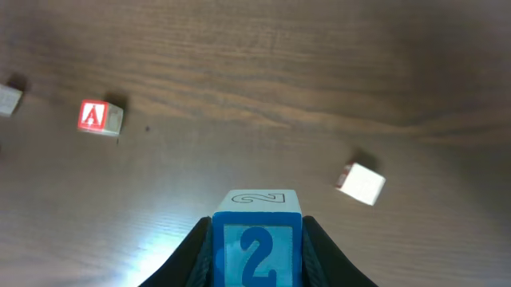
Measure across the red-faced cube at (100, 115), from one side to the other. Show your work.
Physical size ~ 3.4 cm
Edge pixels: (98, 133), (103, 101)
Size in pixels = sqrt((103 - 98)**2 + (133 - 101)**2) = 32 px
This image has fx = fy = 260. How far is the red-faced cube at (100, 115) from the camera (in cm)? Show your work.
Depth = focal length * physical size / size in pixels = 260 * 3.4 / 32 = 27.6 cm
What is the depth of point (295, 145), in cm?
28.5
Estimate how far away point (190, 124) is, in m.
0.295
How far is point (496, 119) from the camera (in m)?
0.275
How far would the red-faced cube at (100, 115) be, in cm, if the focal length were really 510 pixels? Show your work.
Depth = focal length * physical size / size in pixels = 510 * 3.4 / 32 = 54.2 cm
